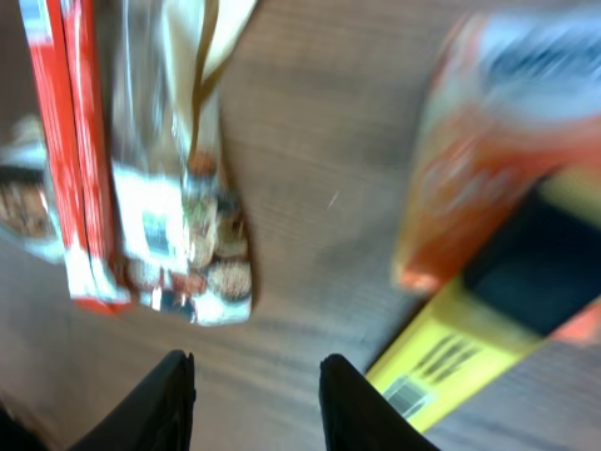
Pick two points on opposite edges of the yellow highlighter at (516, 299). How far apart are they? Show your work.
Actual size: about 2.3 cm
Opposite edges: (479, 252), (546, 336)
Apparent size = sqrt((546 - 479)^2 + (336 - 252)^2) = 107 px
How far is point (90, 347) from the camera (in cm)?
25.0
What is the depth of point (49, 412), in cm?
29.3
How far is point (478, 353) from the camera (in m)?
0.102
